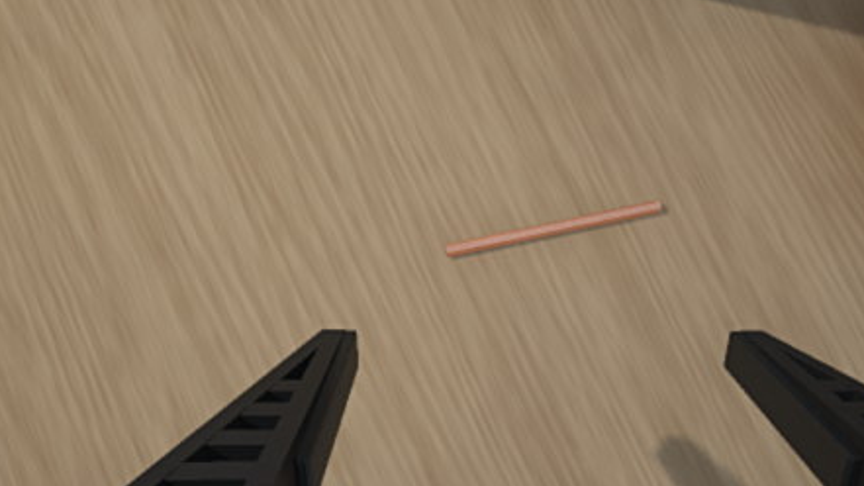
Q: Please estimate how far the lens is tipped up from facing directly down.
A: 11°
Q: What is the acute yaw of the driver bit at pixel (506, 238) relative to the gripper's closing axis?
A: 12°
